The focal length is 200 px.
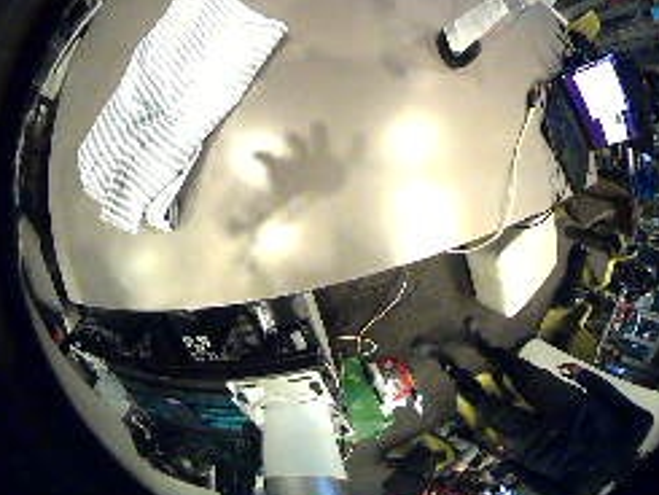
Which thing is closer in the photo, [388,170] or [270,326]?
[388,170]

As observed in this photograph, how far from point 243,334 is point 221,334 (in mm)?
280

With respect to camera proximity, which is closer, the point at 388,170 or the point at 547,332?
the point at 388,170

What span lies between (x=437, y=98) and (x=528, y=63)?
40.7cm

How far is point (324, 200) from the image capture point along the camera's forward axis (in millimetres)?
255

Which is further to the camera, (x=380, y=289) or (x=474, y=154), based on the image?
(x=380, y=289)

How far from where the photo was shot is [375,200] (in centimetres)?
26.1

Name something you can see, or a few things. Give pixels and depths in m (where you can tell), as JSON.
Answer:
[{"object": "pale table", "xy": [394, 176], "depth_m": 0.255}, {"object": "white spray bottle", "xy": [488, 25]}, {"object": "white box", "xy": [520, 270], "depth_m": 0.780}, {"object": "lit screen", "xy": [601, 95]}]

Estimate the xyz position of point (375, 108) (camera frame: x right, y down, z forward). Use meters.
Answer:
(0.055, -0.187, 0.229)

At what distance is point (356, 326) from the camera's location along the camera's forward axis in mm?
1130

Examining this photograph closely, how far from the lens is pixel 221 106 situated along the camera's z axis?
0.207 meters

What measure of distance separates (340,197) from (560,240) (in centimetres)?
252.9

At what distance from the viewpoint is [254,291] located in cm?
27.7

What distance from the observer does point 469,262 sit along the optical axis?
3.318ft

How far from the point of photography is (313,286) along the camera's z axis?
283mm

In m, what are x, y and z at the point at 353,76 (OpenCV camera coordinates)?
(0.021, -0.230, 0.215)

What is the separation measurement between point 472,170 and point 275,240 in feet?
1.057

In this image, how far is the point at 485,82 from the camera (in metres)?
0.220
